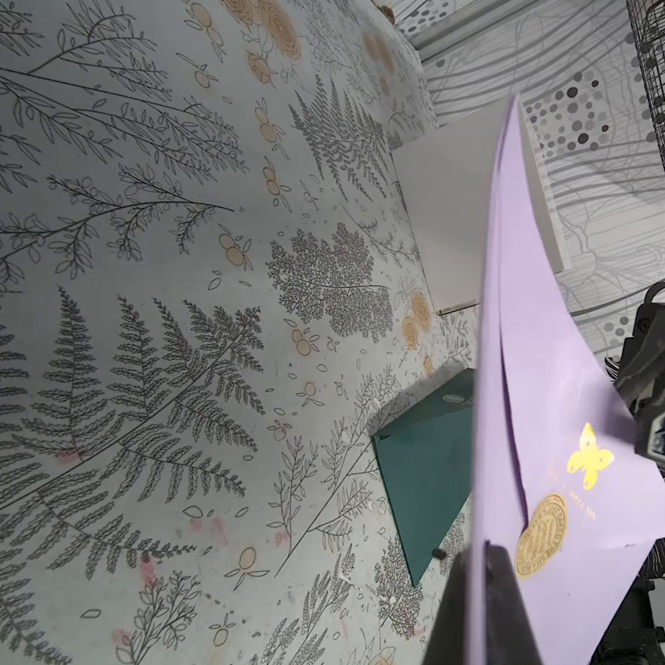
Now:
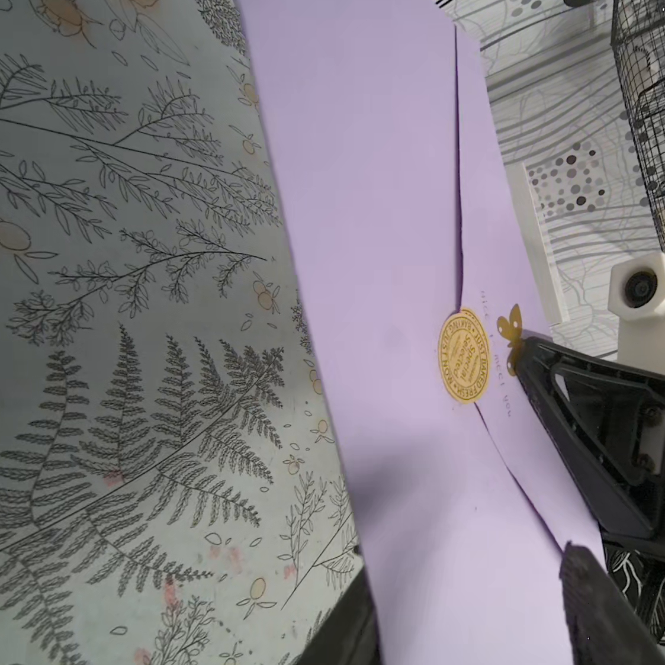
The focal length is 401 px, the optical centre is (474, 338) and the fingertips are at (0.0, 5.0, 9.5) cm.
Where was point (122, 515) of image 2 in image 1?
[82, 495]
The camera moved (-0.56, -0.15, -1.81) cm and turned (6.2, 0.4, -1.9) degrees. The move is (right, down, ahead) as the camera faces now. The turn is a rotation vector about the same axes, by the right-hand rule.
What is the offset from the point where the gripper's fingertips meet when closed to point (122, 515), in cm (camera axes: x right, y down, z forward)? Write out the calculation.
Match in image 1: (82, 495)
Lens distortion: small
With the camera's turn undone = (82, 495) rotated by (-6.2, -0.4, 1.9) degrees = (51, 535)
Disparity in x = 51 − 122 = -71 px
Pixels from centre = 51 − 474 = -423 px
Depth = (focal length × move right − pixels from centre × move ahead) ÷ disparity = (401 × (-0.56) − (-423) × (-1.81)) ÷ (-71) = (-224.56 − 765.63) ÷ (-71) = -990.19 ÷ (-71) = 13.9 cm
Right of the camera ≈ -12.3 cm
Down from the camera ≈ 5.8 cm
From the fingertips = (right, down, depth) − fingertips = (-12.3, 5.8, 13.9) − (0.0, 5.0, 9.5) = (-12.3, 0.8, 4.4) cm
Between the fingers? no
